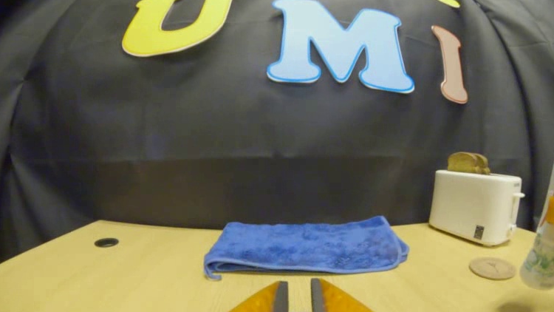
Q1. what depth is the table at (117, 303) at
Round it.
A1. I'd estimate 0.20 m.

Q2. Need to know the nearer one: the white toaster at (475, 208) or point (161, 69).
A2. The white toaster at (475, 208) is nearer.

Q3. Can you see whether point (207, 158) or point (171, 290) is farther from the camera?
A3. Point (207, 158) is further.

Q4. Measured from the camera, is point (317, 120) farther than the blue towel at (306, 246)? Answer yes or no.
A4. yes

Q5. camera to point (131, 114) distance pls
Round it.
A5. The depth is 0.52 m.

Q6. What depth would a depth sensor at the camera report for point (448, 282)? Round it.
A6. The camera is 0.24 m from point (448, 282).

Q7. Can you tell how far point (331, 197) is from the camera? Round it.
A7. The camera is 0.54 m from point (331, 197).

